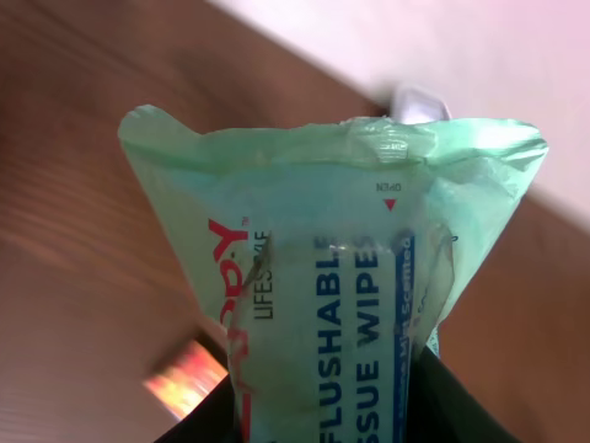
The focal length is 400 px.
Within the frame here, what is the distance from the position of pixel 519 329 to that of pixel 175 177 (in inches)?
25.45

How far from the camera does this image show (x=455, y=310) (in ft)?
1.783

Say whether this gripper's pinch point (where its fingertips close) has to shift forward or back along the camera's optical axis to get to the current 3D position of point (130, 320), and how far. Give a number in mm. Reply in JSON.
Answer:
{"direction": "forward", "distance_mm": 284}

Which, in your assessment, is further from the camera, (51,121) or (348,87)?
(348,87)

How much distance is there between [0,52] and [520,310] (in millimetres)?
725

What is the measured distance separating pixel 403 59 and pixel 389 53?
20 millimetres

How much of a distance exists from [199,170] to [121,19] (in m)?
0.439

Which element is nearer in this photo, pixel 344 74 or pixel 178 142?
pixel 178 142

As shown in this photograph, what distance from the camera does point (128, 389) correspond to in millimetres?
364

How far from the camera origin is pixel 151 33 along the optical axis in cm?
45.8

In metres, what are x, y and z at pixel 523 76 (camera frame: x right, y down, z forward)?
(0.279, -0.177, 0.461)

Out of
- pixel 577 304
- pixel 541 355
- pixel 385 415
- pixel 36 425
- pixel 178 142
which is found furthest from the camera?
pixel 577 304

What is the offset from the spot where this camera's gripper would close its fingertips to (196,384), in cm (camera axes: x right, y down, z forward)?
(-9.4, 10.9, 26.4)

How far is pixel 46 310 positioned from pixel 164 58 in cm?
28.3

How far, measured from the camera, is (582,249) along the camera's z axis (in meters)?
0.716

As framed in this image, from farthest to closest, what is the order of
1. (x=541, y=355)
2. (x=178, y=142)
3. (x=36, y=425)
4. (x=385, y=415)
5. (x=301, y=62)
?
1. (x=541, y=355)
2. (x=301, y=62)
3. (x=36, y=425)
4. (x=178, y=142)
5. (x=385, y=415)

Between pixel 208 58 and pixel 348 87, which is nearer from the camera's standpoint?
pixel 208 58

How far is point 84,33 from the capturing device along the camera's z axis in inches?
16.81

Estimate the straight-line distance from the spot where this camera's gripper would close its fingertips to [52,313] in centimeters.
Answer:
34.0

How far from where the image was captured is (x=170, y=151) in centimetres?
9.7

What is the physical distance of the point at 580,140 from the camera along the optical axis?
0.538 metres

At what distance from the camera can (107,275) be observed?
1.249 feet

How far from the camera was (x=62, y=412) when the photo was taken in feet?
1.123

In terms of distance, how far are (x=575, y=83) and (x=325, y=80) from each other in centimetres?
31.3

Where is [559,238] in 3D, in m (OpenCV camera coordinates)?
(0.491, 0.031, 0.693)

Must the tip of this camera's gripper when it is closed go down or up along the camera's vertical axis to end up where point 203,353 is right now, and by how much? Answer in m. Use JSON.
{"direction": "down", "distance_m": 0.086}

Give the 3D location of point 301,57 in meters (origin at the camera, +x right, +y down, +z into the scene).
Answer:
(0.010, -0.218, 0.533)
